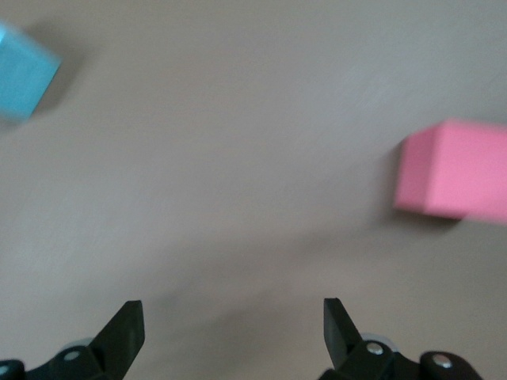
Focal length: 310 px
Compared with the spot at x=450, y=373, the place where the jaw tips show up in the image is higher.
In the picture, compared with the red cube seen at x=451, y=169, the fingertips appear lower.
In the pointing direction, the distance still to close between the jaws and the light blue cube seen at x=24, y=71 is 11.8 cm.
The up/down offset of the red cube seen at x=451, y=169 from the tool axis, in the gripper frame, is 7.0 cm up.
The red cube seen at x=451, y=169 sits 15.6 cm from the gripper's fingertips.
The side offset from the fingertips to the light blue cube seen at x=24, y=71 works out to 18.7 cm left.
